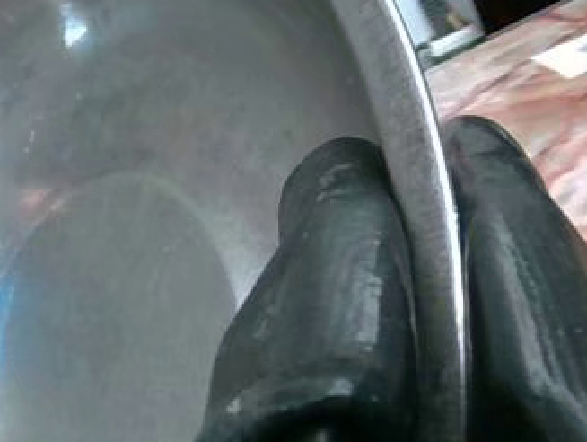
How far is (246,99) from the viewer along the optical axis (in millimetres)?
133

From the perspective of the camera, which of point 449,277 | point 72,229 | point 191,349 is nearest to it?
point 449,277

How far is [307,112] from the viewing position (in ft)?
0.394

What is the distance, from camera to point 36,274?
6.94 inches

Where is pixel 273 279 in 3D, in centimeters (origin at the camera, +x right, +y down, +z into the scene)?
(-0.2, 0.5, 6.5)

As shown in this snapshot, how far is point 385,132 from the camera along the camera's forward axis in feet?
0.247

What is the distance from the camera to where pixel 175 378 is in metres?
0.132

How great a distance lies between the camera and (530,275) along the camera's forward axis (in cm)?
6.0

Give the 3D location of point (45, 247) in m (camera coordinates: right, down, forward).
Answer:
(-0.057, 0.006, 0.176)

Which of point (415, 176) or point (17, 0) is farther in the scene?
point (17, 0)

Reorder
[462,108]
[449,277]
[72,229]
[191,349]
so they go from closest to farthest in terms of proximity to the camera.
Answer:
1. [449,277]
2. [191,349]
3. [72,229]
4. [462,108]

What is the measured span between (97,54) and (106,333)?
62 mm

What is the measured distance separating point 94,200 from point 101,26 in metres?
0.038

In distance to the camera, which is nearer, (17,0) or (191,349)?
(191,349)

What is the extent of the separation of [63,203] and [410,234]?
123 millimetres

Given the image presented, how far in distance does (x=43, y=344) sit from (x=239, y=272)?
0.062 m

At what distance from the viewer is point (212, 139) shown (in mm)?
140

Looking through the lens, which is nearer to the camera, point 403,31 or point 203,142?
point 403,31

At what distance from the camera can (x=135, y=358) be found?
5.56 inches

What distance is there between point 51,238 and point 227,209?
2.37 inches

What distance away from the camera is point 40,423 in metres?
0.159

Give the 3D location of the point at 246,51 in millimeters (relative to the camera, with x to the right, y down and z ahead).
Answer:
(-8, -30, 133)

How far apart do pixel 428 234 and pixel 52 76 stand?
0.436 ft
